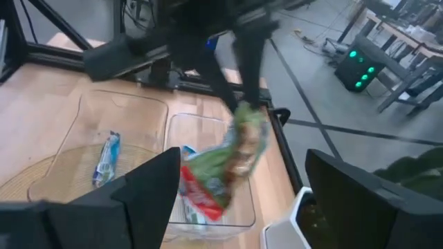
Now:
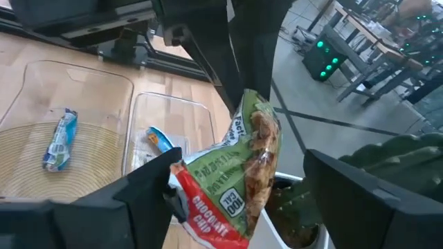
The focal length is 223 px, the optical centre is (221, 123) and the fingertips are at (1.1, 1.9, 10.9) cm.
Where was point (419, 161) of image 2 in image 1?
out of view
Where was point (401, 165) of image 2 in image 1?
[440, 178]
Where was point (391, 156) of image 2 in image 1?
[429, 169]
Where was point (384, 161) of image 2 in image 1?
[421, 174]
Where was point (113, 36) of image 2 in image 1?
[148, 67]
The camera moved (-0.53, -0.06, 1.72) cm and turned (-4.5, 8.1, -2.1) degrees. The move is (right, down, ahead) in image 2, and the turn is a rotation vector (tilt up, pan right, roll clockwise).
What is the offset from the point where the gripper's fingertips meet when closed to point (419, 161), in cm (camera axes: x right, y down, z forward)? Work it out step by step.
Same point in image 1: out of view, so can't triangulate
Depth by eye ≈ 19.7 cm
Right of the camera ≈ 17.7 cm
Down from the camera ≈ 3.4 cm
Offset = (right, down, depth) − fingertips = (17.7, 3.4, 19.7) − (1.1, 1.9, 10.9) = (16.6, 1.5, 8.8) cm
Between the fingers? no
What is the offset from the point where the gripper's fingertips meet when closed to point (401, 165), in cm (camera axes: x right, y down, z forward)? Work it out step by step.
Same point in image 1: (440, 178)
Lens distortion: small
Corrected for the turn = (440, 178) rotated by (4.5, -8.1, 2.1) degrees = (381, 161)
Parallax in x = 381 − 401 = -20 px
Pixels from centre = 381 − 221 = 160 px
Depth = (focal length × move right − pixels from centre × move ahead) / parallax = (223 × (-0.53) − 160 × 1.72) / (-20) = (-118.19 − 275.2) / (-20) = -393.39 / (-20) = 19.7 cm
Right of the camera ≈ 16.1 cm
Down from the camera ≈ 3.8 cm
Offset = (right, down, depth) − fingertips = (16.1, 3.8, 19.7) − (1.1, 1.9, 10.9) = (15.0, 1.9, 8.8) cm
Between the fingers? no
